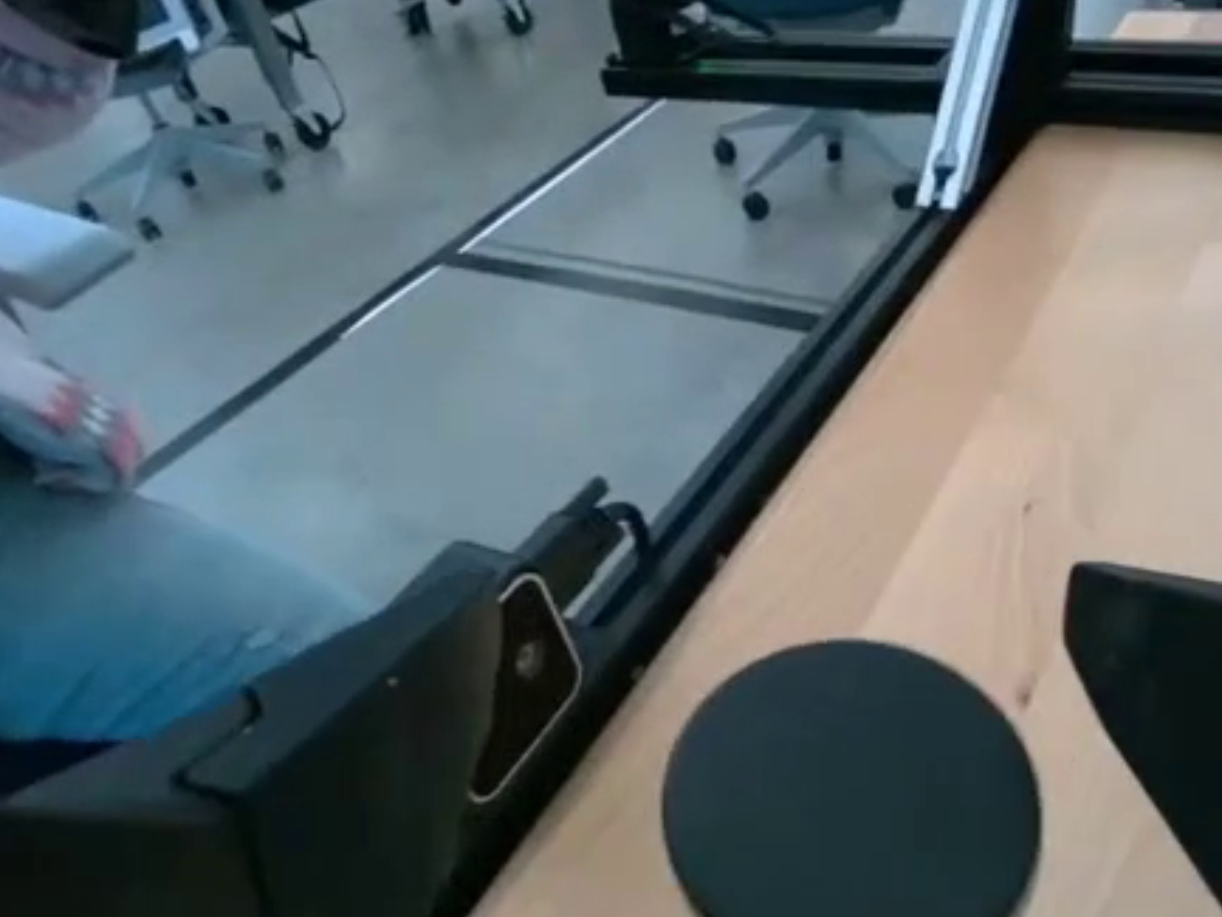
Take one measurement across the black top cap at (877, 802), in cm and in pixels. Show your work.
Physical size ≈ 4.5 cm
Edges: (664, 802), (1039, 802)
Apparent size = 1039 − 664 = 375 px
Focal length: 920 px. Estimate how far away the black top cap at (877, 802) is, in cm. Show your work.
Depth = focal length × physical size / apparent size = 920 × 4.5 / 375 = 11.0 cm
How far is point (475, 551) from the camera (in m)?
0.219
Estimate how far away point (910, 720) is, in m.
0.117
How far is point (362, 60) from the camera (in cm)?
360.4
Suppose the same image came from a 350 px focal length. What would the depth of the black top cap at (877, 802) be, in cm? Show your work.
Depth = focal length × physical size / apparent size = 350 × 4.5 / 375 = 4.2 cm
